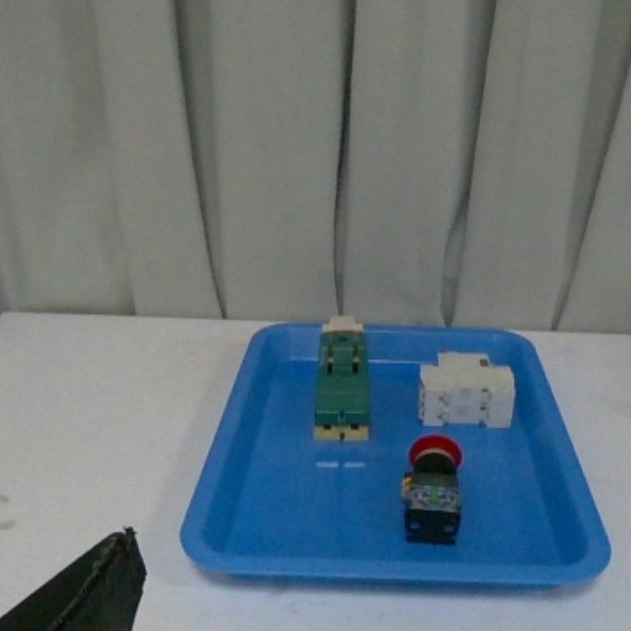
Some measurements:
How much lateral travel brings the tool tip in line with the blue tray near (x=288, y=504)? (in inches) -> 2.2 in to the left
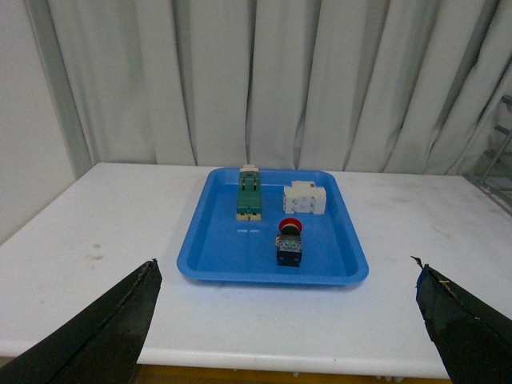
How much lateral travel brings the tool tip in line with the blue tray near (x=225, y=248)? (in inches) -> 2.2 in to the left
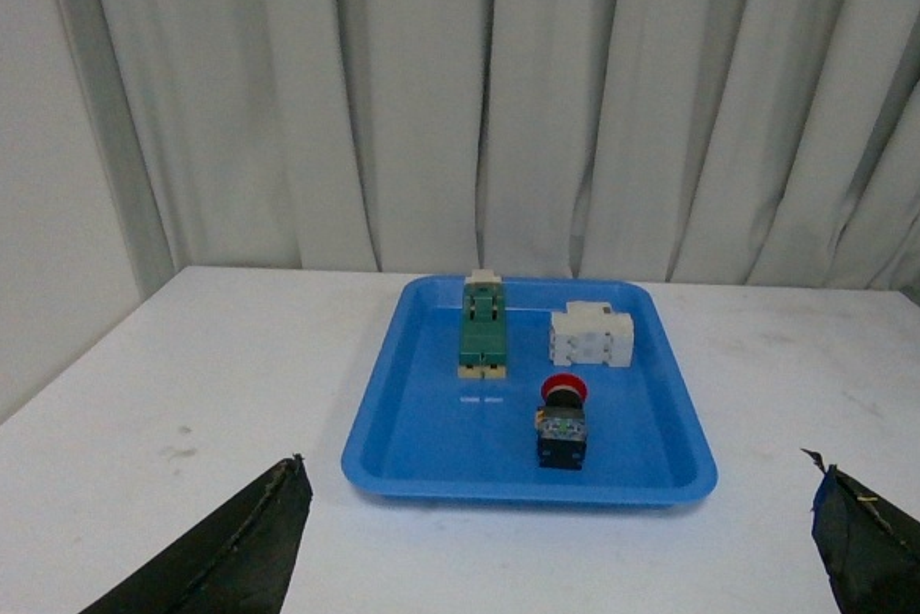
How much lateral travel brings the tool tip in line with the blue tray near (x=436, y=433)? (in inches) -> 2.2 in to the left
